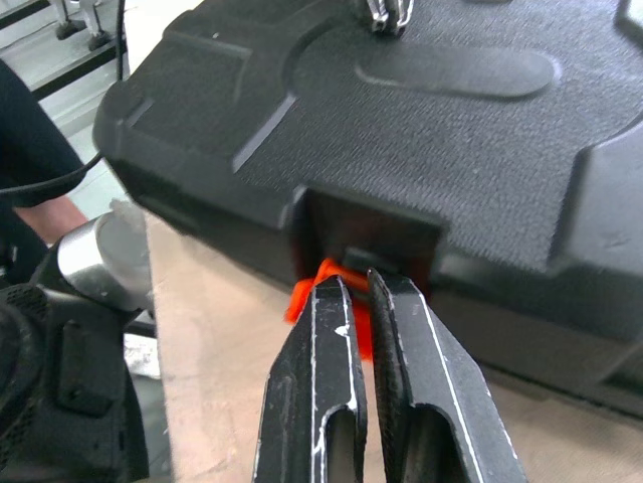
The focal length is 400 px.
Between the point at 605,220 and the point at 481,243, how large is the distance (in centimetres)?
2.5

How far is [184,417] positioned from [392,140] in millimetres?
118

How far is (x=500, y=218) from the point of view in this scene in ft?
0.28

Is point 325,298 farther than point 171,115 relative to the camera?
No

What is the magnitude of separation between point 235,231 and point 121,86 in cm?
8.5

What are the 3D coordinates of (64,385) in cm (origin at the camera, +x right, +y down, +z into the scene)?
(-15.1, 8.7, 23.7)

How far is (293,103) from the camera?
0.402 ft

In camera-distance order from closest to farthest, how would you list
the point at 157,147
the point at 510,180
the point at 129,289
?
the point at 510,180
the point at 157,147
the point at 129,289

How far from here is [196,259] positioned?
0.18 m

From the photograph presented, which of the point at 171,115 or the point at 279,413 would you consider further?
the point at 171,115

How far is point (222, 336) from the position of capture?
15.4 cm

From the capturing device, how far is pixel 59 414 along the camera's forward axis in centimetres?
22.8

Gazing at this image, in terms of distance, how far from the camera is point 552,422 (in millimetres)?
114

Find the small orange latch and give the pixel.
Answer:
[300,299]

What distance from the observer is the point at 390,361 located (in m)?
0.07

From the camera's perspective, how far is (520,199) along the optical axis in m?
0.09

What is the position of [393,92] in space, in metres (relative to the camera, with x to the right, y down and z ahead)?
(0.023, -0.043, 0.114)

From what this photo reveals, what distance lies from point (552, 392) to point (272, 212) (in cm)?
9.3
